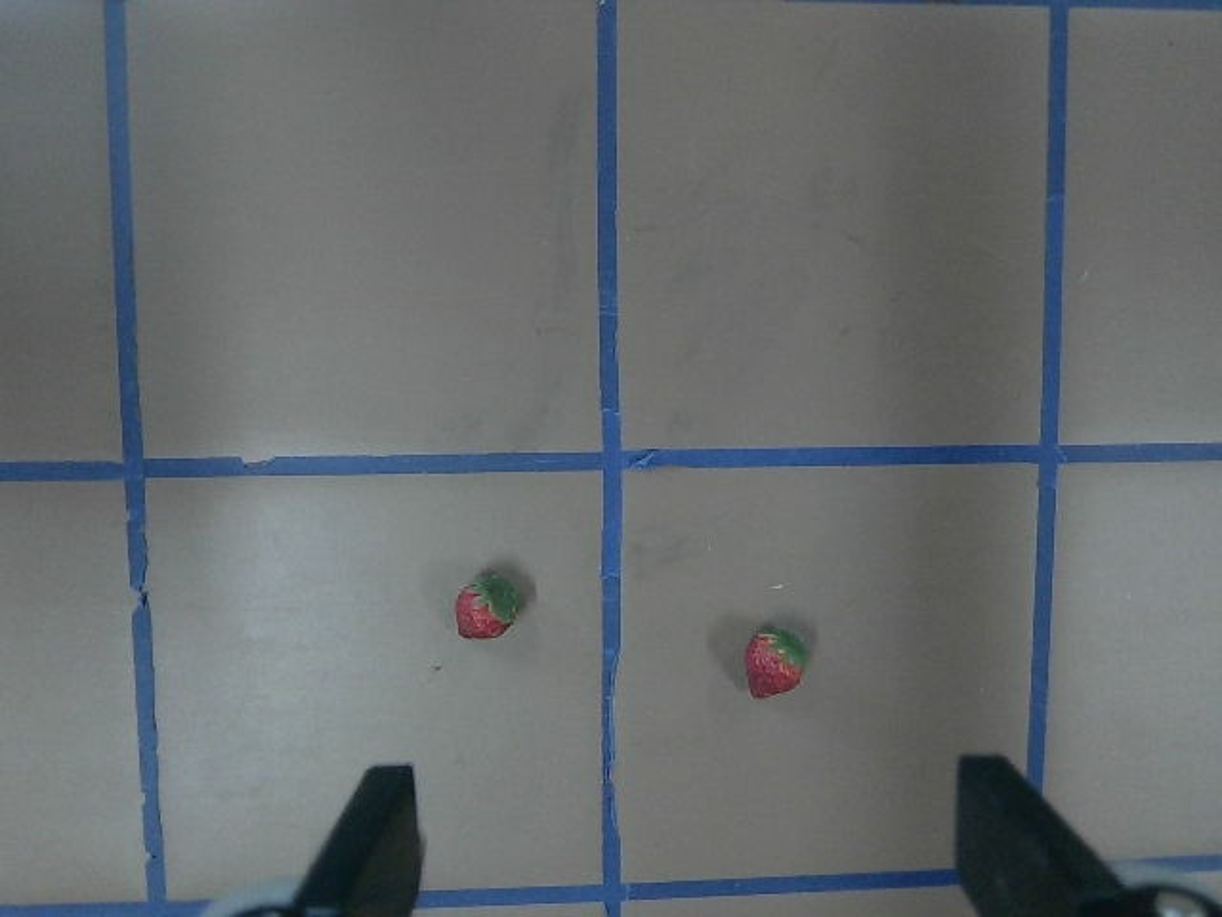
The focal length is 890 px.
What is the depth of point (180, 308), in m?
0.447
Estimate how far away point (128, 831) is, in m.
0.462
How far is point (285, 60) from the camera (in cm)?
44.1
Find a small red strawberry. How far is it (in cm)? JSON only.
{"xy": [774, 658], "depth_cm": 45.3}
